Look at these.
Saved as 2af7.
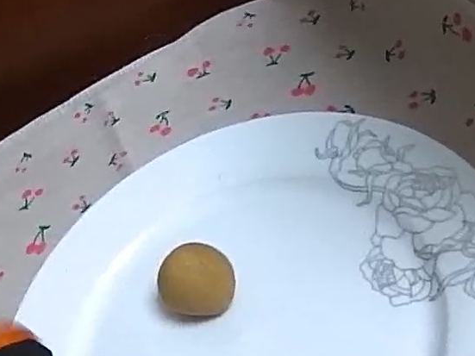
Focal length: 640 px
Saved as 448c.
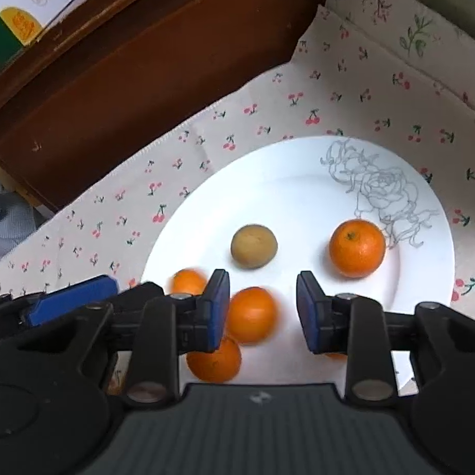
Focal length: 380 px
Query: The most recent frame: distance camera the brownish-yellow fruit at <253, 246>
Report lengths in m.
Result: Somewhere near 0.232 metres.
